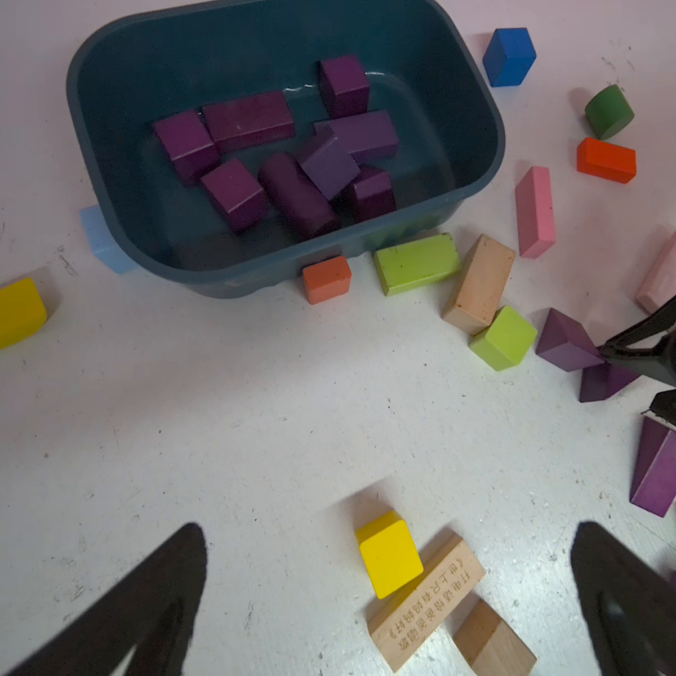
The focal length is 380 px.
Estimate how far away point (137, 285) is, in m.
0.248
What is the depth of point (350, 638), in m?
0.224
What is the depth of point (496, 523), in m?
0.255
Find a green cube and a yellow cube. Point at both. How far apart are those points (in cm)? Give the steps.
Green cube: pixel (501, 343), depth ~ 25.4 cm
Yellow cube: pixel (388, 547), depth ~ 21.2 cm
Offset across the image ~ 13.0 cm
Depth offset = 25.4 - 21.2 = 4.2 cm
Distance = sqrt(offset across the image**2 + depth offset**2) = sqrt(13.0**2 + 4.2**2) = 13.7 cm
